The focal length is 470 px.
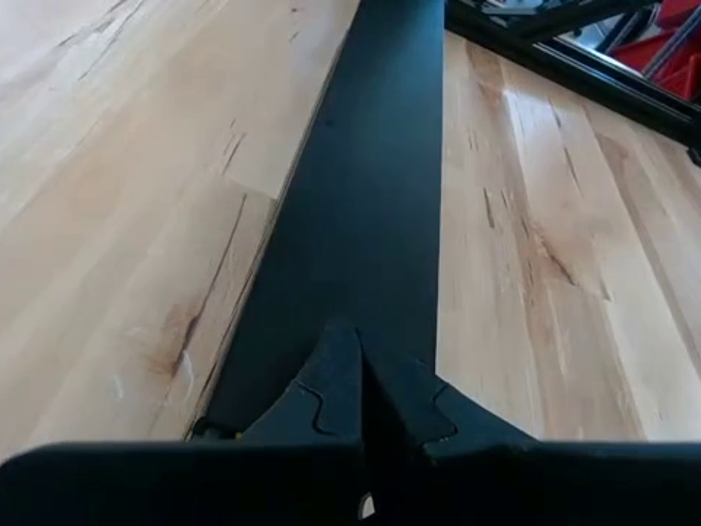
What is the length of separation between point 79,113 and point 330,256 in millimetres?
108

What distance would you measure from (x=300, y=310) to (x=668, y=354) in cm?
17.0

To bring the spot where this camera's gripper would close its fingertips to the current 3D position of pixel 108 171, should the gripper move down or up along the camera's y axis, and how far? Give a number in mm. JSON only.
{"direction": "up", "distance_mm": 51}

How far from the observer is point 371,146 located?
18.5cm

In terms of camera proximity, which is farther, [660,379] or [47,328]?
[660,379]

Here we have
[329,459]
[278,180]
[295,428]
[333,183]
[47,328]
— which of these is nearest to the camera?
[329,459]

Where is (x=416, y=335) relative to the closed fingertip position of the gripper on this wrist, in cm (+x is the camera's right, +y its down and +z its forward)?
(1.7, 0.0, 2.5)

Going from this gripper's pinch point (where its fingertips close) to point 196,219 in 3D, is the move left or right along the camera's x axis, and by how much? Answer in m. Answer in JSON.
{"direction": "left", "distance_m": 0.054}

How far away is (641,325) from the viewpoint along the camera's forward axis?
0.697 feet

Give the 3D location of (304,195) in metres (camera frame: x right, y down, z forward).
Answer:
(-0.015, -0.022, 0.152)

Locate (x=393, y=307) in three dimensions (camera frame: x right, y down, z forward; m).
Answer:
(0.012, 0.013, 0.138)

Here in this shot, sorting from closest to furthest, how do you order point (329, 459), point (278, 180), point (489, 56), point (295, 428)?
point (329, 459) < point (295, 428) < point (278, 180) < point (489, 56)

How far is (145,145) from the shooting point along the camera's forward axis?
0.168 metres

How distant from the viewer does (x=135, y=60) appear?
0.193 metres

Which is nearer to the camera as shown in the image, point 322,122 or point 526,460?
point 526,460

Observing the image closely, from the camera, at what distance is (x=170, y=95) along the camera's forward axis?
0.621 ft

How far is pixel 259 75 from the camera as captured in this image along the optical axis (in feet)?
0.733

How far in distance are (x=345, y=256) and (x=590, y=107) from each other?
340mm

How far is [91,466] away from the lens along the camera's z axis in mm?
33

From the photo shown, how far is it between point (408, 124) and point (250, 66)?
83mm

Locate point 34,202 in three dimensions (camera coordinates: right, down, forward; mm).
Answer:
(-96, -18, 136)

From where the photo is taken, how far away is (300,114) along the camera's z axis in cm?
21.8

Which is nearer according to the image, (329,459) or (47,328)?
(329,459)

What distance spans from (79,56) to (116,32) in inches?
1.02

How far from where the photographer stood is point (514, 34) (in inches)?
15.52

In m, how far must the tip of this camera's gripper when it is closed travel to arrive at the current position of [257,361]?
0.024

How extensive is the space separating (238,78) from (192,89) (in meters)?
0.026
